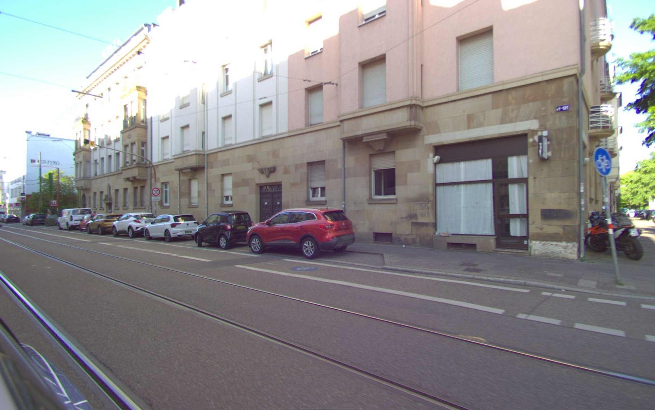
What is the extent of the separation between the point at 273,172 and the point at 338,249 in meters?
8.24

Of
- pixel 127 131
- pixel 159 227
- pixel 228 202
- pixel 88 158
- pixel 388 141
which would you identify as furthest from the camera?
pixel 88 158

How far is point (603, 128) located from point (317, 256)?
40.3 feet

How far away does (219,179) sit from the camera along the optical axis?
21.5 metres

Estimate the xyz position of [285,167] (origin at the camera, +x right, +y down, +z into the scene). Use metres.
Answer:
(-1.91, -1.81, 17.40)

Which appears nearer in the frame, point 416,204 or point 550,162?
point 550,162

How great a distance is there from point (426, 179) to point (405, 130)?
75.3 inches

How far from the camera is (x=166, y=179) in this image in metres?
26.5

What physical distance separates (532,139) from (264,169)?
12.6 metres

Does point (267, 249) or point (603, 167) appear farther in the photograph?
point (267, 249)

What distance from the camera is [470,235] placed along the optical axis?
11565 mm

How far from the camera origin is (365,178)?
1414cm

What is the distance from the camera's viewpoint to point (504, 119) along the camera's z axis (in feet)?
35.1

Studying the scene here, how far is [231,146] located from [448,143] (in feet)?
43.6

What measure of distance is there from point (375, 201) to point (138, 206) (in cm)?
2470

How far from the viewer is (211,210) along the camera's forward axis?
22.1 m

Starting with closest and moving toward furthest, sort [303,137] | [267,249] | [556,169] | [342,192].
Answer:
1. [556,169]
2. [267,249]
3. [342,192]
4. [303,137]

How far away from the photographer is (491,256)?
10634 mm

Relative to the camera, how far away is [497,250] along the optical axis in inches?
424

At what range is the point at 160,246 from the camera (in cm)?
1740

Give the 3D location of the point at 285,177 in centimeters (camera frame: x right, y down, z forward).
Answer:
(-193, -131, 1745)

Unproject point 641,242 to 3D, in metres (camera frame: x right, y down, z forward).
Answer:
(8.67, 1.01, 9.26)

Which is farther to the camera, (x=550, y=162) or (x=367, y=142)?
(x=367, y=142)
